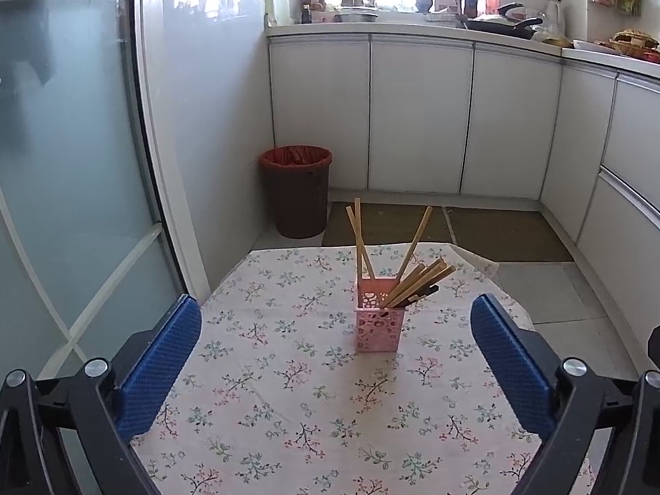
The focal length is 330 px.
1. Planning a pinch grasp on the dark waste bin at pixel [294, 171]: how wide is it, in inches?
roughly 8.9 inches
2. Please determine how far apart the pink lattice holder at pixel [378, 326] and the dark waste bin at pixel [294, 171] are. Answer in inches.
Just about 29.4 inches.
